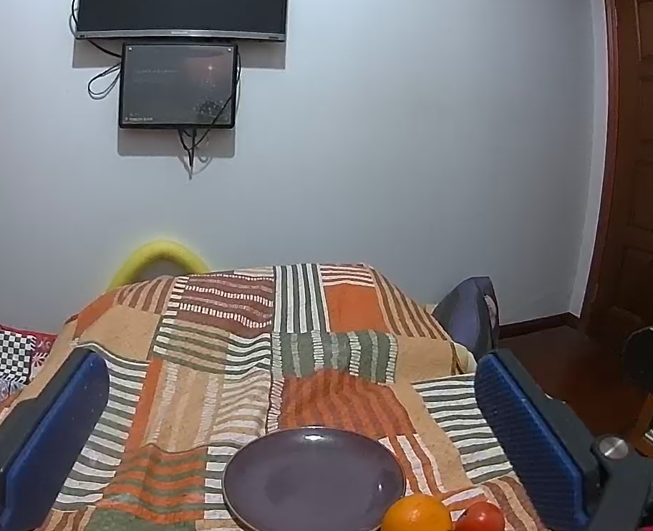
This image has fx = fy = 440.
How far do you reckon the point at (94, 403) is from the point at (572, 237)?
[A] 4.8 meters [B] 2.5 meters [C] 0.6 meters [D] 1.3 meters
[B]
Tell me the distance from the viewpoint to the point at (94, 403). (Unit: m) Round it.
0.1 meters
Need depth of the point at (21, 310) from the camera.
[A] 1.4 meters [B] 0.7 meters
[A]
What's the depth of the point at (572, 237) in this frame?
[A] 1.1 meters [B] 2.1 meters [C] 4.1 meters
[B]
